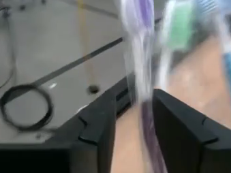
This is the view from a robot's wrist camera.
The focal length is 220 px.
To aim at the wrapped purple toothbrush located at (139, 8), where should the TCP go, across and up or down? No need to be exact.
0 centimetres right, 4 centimetres up.
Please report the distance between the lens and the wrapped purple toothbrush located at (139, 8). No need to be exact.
11 centimetres.
